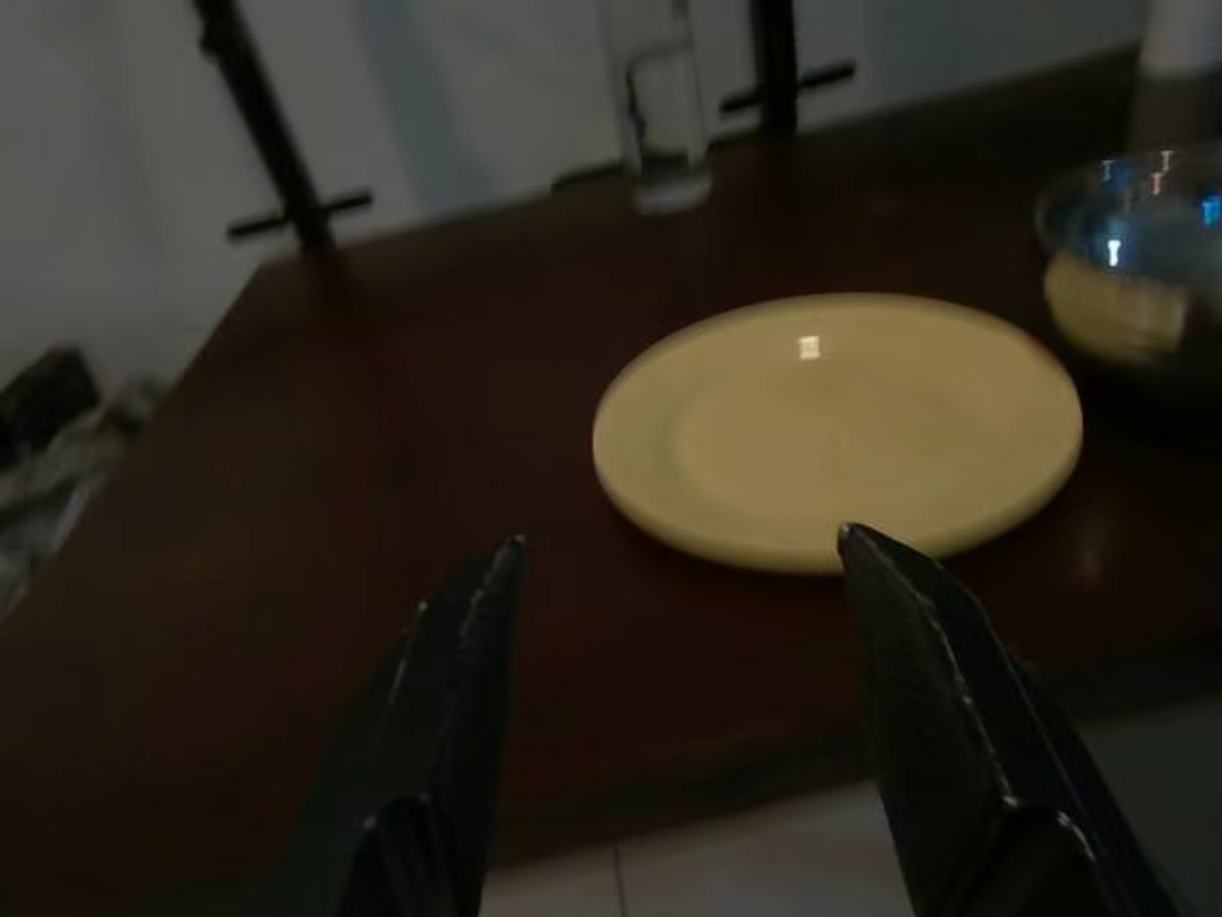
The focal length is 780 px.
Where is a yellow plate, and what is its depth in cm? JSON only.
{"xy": [791, 419], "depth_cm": 36.7}
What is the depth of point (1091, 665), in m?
0.23
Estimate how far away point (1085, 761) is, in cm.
6.9
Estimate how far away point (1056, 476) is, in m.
0.28
